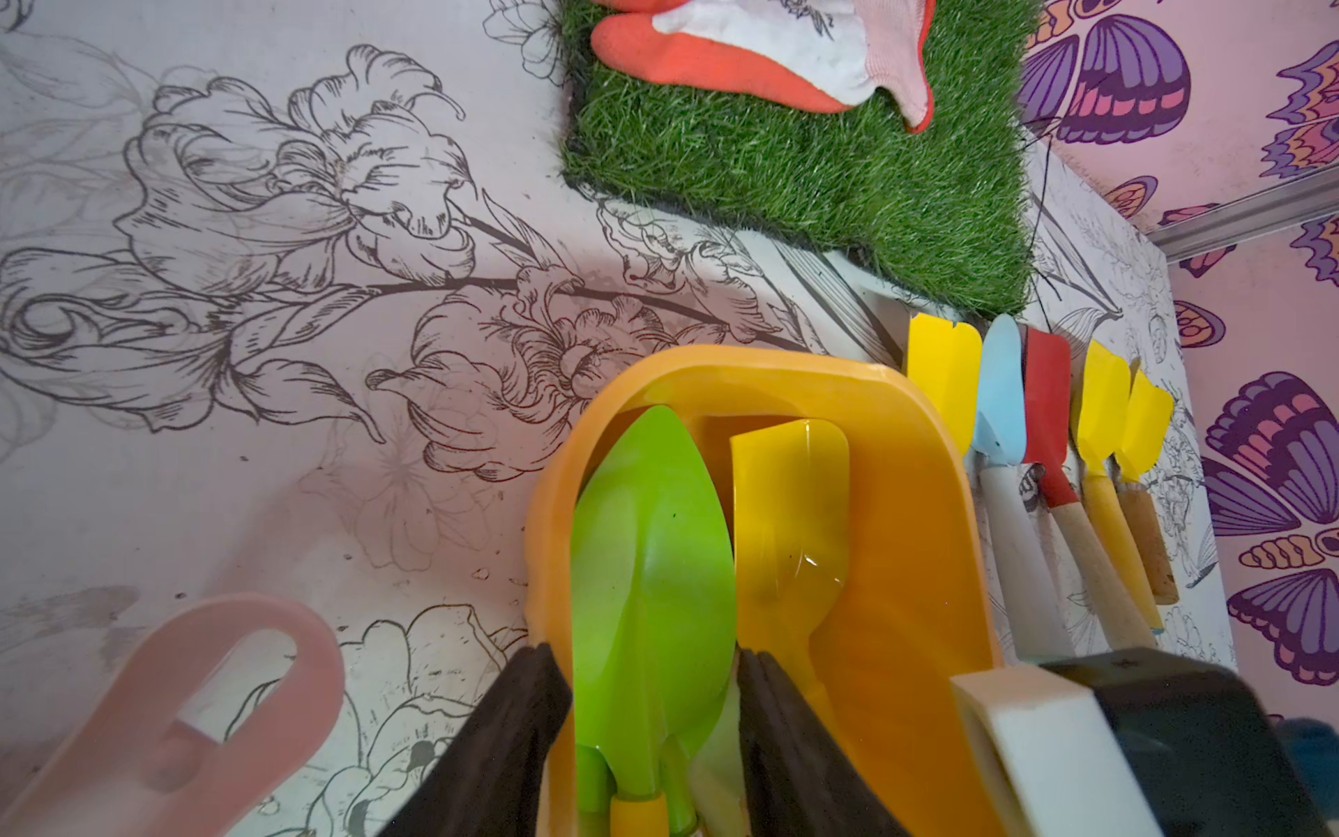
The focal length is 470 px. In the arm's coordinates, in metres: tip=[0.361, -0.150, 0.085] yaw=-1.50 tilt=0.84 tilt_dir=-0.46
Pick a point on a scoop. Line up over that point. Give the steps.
Scoop: at (653, 562)
Where the gripper would land: (602, 650)
Error right in the image ~ 0.012 m
Error up in the image ~ 0.019 m
Image right, in the arm's axes = (cos(yaw), sin(yaw)) = (cos(-1.50), sin(-1.50)) = (0.071, -0.997)
Image up, in the arm's axes = (-sin(yaw), cos(yaw)) = (0.997, 0.071)
Move = error right * image right + error up * image up = 0.012 * (0.071, -0.997) + 0.019 * (0.997, 0.071) = (0.020, -0.011) m
Target = tip + move = (0.361, -0.150) + (0.020, -0.011) = (0.381, -0.161) m
Distance to move = sqrt(0.020**2 + (-0.011)**2) = 0.023 m
Lined up before the move (within 0.02 m)? 0.023 >= 0.02, so no
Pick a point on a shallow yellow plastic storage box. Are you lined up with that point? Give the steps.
Shallow yellow plastic storage box: at (904, 632)
Where the gripper would land: (602, 650)
Error right in the image ~ 0.122 m
Error up in the image ~ -0.009 m (as if seen from straight overhead; perspective puts the point's pixel above the landing spot)
Image right, in the arm's axes = (cos(yaw), sin(yaw)) = (cos(-1.50), sin(-1.50)) = (0.071, -0.997)
Image up, in the arm's axes = (-sin(yaw), cos(yaw)) = (0.997, 0.071)
Move = error right * image right + error up * image up = 0.122 * (0.071, -0.997) + (-0.009) * (0.997, 0.071) = (0.000, -0.122) m
Target = tip + move = (0.361, -0.150) + (0.000, -0.122) = (0.361, -0.272) m
Distance to move = sqrt(0.000**2 + (-0.122)**2) = 0.122 m
Lined up (within 0.02 m)? 0.122 >= 0.02, so no
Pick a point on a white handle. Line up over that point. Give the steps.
White handle: at (1006, 501)
Where the gripper would land: (602, 650)
Error right in the image ~ 0.277 m
Error up in the image ~ 0.042 m
Image right, in the arm's axes = (cos(yaw), sin(yaw)) = (cos(-1.50), sin(-1.50)) = (0.071, -0.997)
Image up, in the arm's axes = (-sin(yaw), cos(yaw)) = (0.997, 0.071)
Move = error right * image right + error up * image up = 0.277 * (0.071, -0.997) + 0.042 * (0.997, 0.071) = (0.062, -0.273) m
Target = tip + move = (0.361, -0.150) + (0.062, -0.273) = (0.423, -0.423) m
Distance to move = sqrt(0.062**2 + (-0.273)**2) = 0.280 m
Lined up before the move (within 0.02 m)? 0.280 >= 0.02, so no
